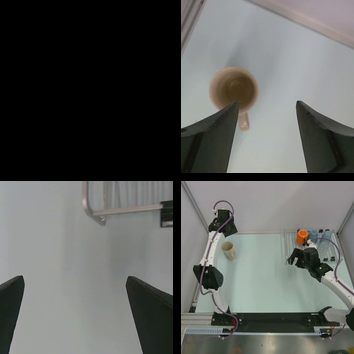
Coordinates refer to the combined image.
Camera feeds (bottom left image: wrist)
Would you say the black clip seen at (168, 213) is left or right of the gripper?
right

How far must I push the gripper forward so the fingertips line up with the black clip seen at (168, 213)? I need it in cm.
11.4

